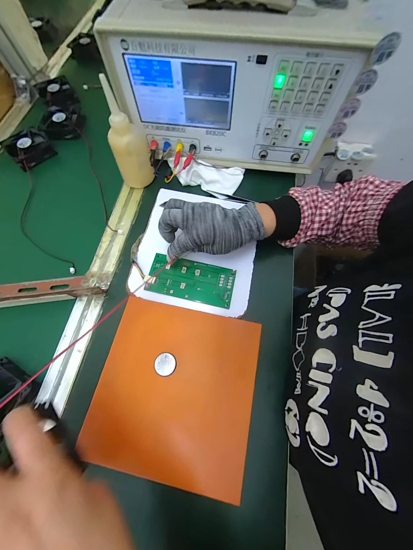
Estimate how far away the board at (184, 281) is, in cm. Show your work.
Edges: (149, 271), (233, 290)
True span ≈ 13.4 cm
Apparent span = √((233 - 149)² + (290 - 271)²) = 86 px
Focal length ≈ 210 px
Depth = focal length × true span / apparent span = 210 × 13.4 / 86 = 32.7 cm
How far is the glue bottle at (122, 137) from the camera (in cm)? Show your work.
Edges: (100, 73), (145, 187)
True span ≈ 20.9 cm
Apparent span = √((145 - 100)² + (187 - 73)²) = 123 px
Depth = focal length × true span / apparent span = 210 × 20.9 / 123 = 35.7 cm
